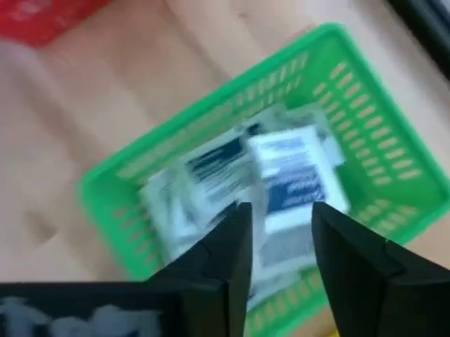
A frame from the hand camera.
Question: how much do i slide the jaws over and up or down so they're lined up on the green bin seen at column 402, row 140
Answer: Right by 6.3 cm, up by 1.3 cm

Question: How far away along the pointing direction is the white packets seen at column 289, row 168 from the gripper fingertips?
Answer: Roughly 5.3 cm

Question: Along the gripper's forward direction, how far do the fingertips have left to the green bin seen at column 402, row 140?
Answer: Roughly 5.7 cm

